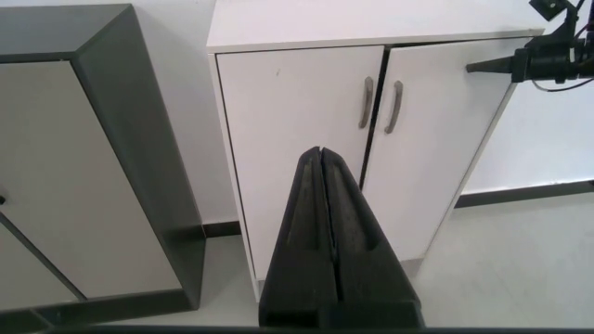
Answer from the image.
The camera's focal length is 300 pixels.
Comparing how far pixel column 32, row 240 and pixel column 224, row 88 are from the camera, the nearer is pixel column 224, row 88.
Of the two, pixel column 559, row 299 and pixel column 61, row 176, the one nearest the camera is pixel column 61, row 176.
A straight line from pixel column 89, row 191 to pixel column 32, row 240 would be 0.21 m long.
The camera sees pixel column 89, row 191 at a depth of 0.54 m.
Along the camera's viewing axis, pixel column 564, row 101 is 0.94 m out.
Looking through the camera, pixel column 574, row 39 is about 0.39 m away.
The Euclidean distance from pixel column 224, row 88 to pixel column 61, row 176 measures 0.32 m.
